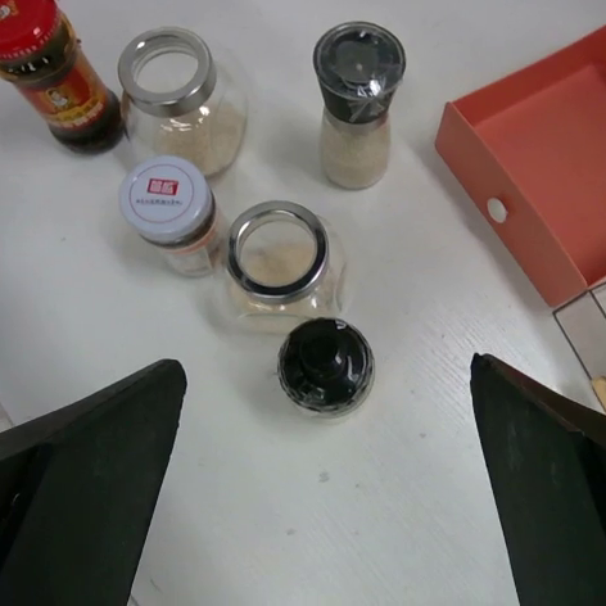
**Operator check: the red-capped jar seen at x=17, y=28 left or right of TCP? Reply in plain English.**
Aligning the TCP with the red-capped jar seen at x=17, y=28 requires a shift to the left.

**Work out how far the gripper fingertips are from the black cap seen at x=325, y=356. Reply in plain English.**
Distance from the claw tips to the black cap seen at x=325, y=356 is estimated at 0.140 m.

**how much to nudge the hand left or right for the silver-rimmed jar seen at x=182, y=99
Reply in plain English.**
The side-to-side move that centers the gripper on the silver-rimmed jar seen at x=182, y=99 is 0.108 m to the left.

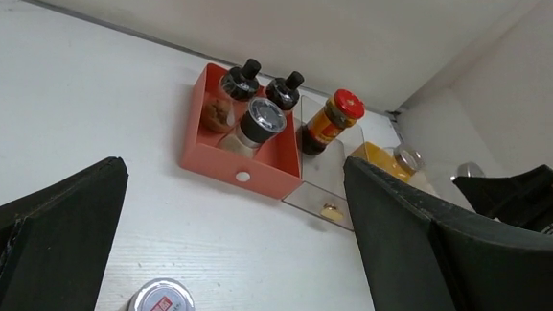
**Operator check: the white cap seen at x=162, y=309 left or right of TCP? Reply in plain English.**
Aligning the TCP with the white cap seen at x=162, y=309 requires a shift to the left.

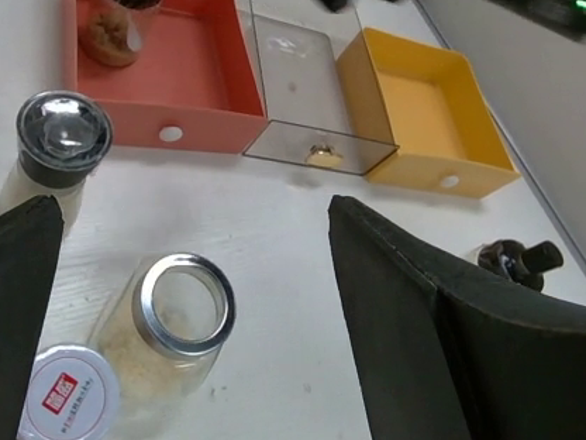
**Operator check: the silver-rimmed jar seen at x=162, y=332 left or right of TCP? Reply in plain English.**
Aligning the TCP with the silver-rimmed jar seen at x=162, y=332 requires a shift to the left.

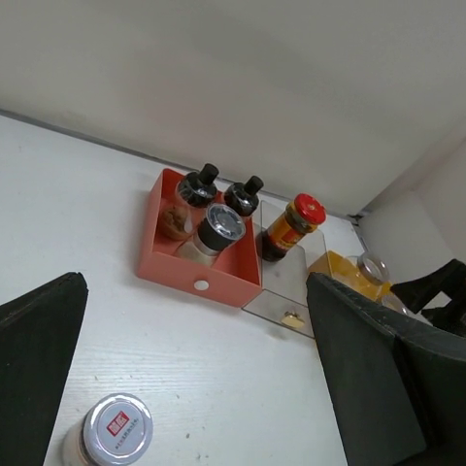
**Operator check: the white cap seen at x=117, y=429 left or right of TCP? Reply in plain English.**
Aligning the TCP with the white cap seen at x=117, y=429 requires a shift to the left.

